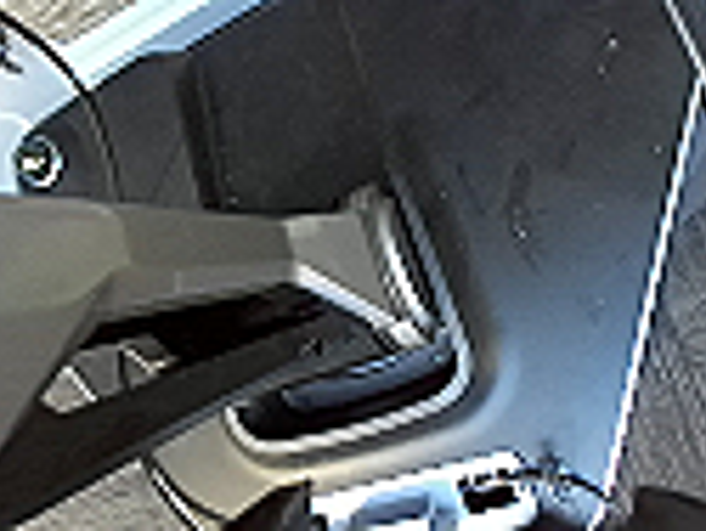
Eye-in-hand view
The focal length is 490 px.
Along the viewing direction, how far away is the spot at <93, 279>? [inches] That's 6 inches.
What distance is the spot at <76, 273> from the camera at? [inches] Roughly 5 inches.
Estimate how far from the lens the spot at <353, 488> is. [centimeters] The depth is 41 centimeters.
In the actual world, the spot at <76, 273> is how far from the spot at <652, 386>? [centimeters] My estimate is 69 centimeters.
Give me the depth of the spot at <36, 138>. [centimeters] Roughly 56 centimeters from the viewpoint.
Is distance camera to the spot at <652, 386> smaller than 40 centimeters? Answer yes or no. No
